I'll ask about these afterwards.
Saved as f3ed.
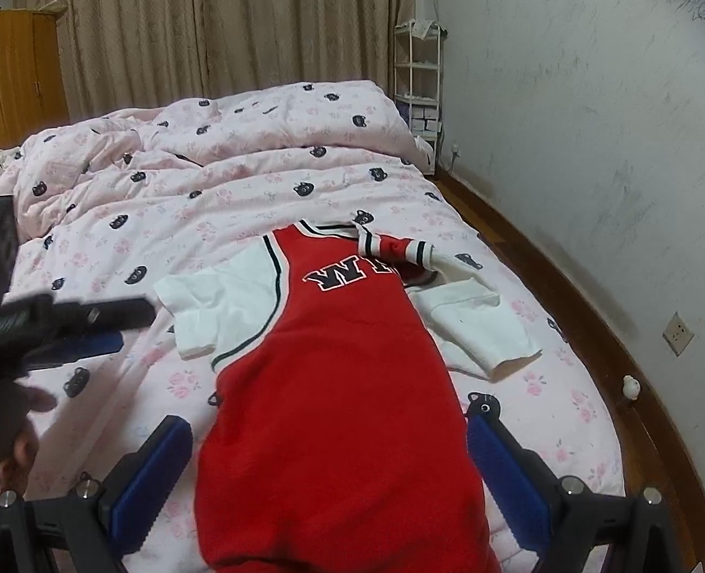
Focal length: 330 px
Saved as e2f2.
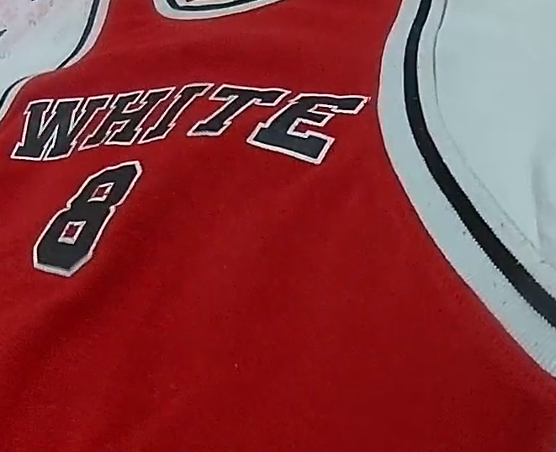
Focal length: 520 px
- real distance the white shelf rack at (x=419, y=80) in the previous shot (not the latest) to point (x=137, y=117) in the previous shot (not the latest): 161.6 centimeters.
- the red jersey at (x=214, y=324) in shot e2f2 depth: 13.8 centimeters.
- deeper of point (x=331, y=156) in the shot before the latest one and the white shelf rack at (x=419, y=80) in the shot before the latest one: The white shelf rack at (x=419, y=80) in the shot before the latest one.
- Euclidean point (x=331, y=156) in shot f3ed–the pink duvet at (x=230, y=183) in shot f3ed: 18.8 centimeters.
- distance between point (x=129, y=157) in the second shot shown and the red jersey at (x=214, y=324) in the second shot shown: 8.7 centimeters.
